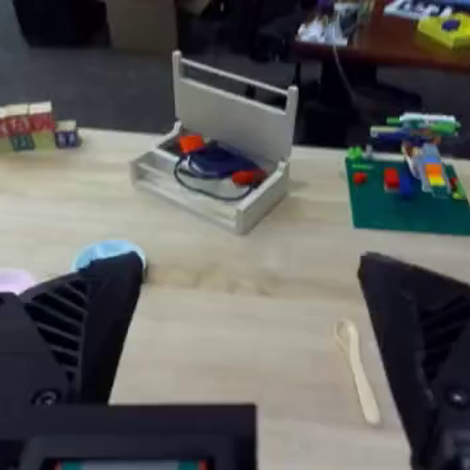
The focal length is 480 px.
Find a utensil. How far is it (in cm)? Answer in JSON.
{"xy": [345, 330], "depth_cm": 48.1}
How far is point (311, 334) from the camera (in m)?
0.477
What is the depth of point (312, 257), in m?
0.561
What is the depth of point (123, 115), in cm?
258.3
